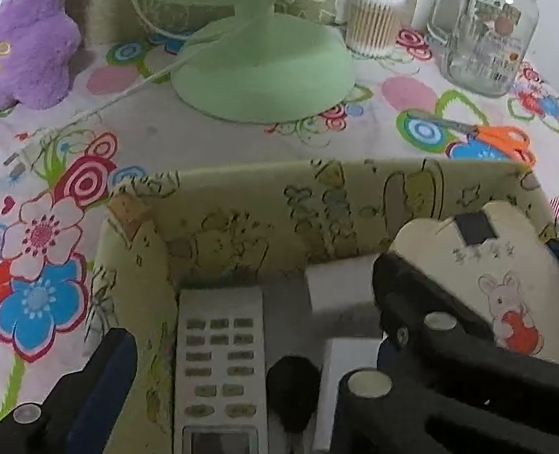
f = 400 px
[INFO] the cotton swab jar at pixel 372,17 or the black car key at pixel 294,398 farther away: cotton swab jar
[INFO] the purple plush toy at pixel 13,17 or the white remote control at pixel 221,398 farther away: purple plush toy
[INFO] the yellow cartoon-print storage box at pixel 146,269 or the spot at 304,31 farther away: spot at 304,31
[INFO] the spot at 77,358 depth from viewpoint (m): 0.205
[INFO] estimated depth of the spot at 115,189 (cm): 15.0
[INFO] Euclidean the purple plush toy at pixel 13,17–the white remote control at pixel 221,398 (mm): 353
